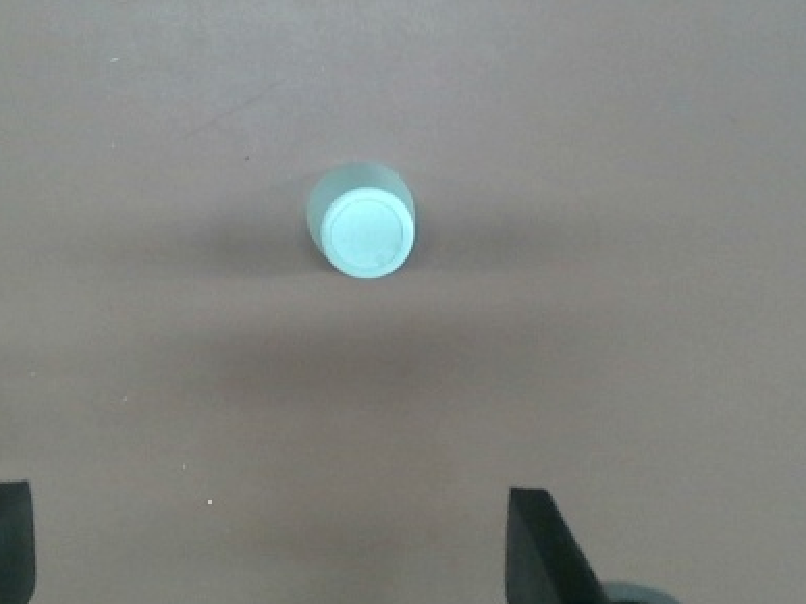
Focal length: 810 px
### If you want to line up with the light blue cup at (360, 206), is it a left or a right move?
Right for the light blue cup at (360, 206).

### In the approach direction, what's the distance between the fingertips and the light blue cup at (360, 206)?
About 0.322 meters along the axis.

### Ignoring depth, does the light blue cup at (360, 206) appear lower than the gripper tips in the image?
No.

